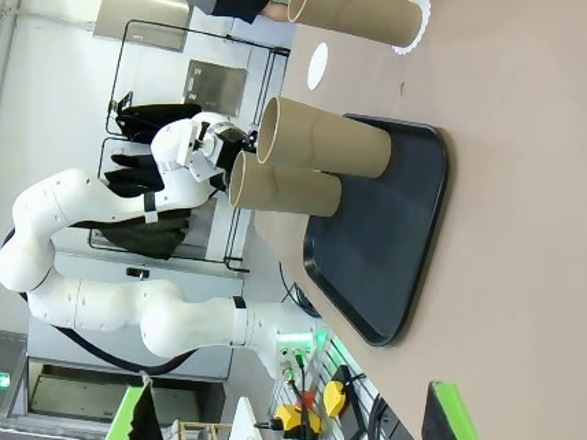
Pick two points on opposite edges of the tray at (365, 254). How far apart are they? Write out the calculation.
True span ≈ 26.5 cm
Edges: (343, 315), (407, 123)
Span in the image = √((407 - 343)² + (315 - 123)²) = 202 px
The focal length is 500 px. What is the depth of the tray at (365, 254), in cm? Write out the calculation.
Depth = focal length · true span / span in the image = 500 · 26.5 / 202 = 65.6 cm
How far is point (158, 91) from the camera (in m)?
4.032
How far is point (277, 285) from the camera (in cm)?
363.3
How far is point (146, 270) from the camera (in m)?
4.335
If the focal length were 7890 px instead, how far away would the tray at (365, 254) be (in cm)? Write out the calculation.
Depth = focal length · true span / span in the image = 7890 · 26.5 / 202 = 1035.1 cm
